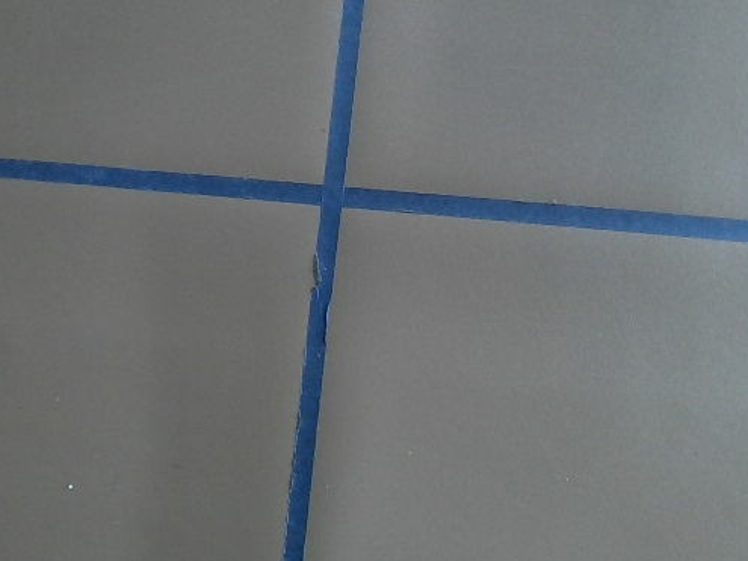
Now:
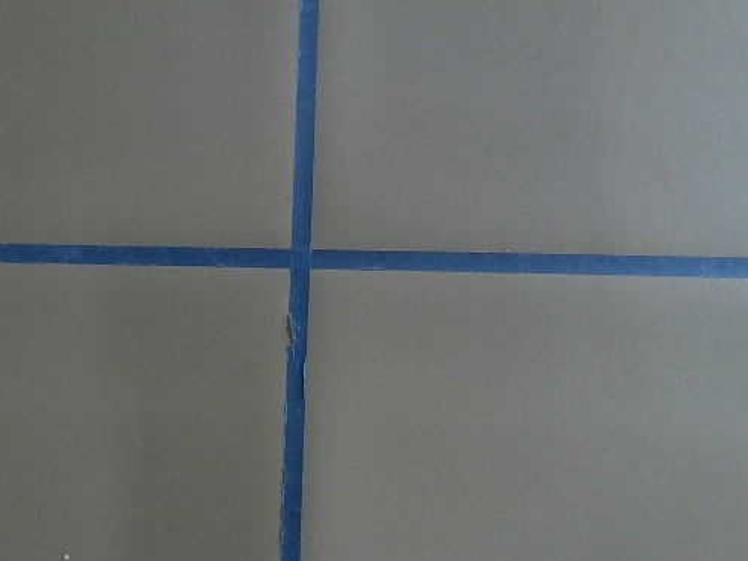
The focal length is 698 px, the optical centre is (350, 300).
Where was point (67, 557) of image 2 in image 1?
[71, 487]
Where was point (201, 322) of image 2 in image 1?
[224, 256]
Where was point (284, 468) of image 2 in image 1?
[300, 414]
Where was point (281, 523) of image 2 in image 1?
[292, 471]
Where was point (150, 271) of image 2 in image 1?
[175, 198]
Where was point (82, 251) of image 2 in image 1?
[106, 173]
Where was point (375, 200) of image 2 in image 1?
[416, 138]
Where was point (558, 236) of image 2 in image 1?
[612, 189]
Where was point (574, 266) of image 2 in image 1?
[627, 223]
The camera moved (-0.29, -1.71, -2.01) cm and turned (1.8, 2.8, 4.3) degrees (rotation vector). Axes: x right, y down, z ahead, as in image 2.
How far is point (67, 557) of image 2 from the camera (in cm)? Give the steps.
Same point in image 1: (71, 487)
Lens distortion: small
With the camera's turn undone = (71, 487) rotated by (-1.8, -2.8, -4.3) degrees = (44, 537)
Parallax in x = 44 − 67 = -23 px
Pixels from centre = 44 − 350 = -306 px
Depth = (focal length × move right − pixels from centre × move ahead) ÷ parallax = (698 × (-0.29) − (-306) × (-2.01)) ÷ (-23) = (-202.42 − 615.06) ÷ (-23) = -817.48 ÷ (-23) = 35.5 cm
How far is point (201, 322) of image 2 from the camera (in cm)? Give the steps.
Same point in image 1: (224, 256)
Lens distortion: small
With the camera's turn undone = (224, 256) rotated by (-1.8, -2.8, -4.3) degrees = (186, 289)
Parallax in y = 289 − 322 = -33 px
Pixels from centre = 289 − 300 = -11 px
Depth = (focal length × move down − pixels from centre × move ahead) ÷ parallax = (698 × (-1.71) − (-11) × (-2.01)) ÷ (-33) = (-1193.58 − 22.11) ÷ (-33) = -1215.69 ÷ (-33) = 36.8 cm
